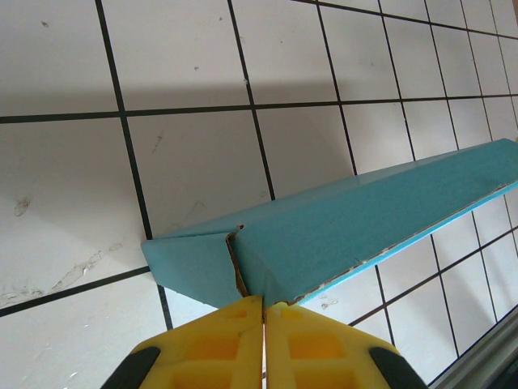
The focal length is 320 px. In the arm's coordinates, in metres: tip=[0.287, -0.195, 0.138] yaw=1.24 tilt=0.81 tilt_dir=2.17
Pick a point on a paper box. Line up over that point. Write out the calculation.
Paper box: pixel (285, 249)
Spot straight below the gripper: (200, 293)
Error right in the image ≈ 0.003 m
Error up in the image ≈ 0.019 m
Image right, in the arm's axes = (cos(yaw), sin(yaw)) = (cos(1.24), sin(1.24)) = (0.325, 0.946)
Image up, in the arm's axes = (-sin(yaw), cos(yaw)) = (-0.946, 0.325)
Move = error right × image right + error up × image up = 0.003 × (0.325, 0.946) + 0.019 × (-0.946, 0.325) = (-0.017, 0.009) m
Goal = tip + move = (0.287, -0.195) + (-0.017, 0.009) = (0.270, -0.186) m
Distance to move = √((-0.017)² + 0.009²) = 0.019 m
Lined up already (within 0.02 m)? 0.019 < 0.02, so yes
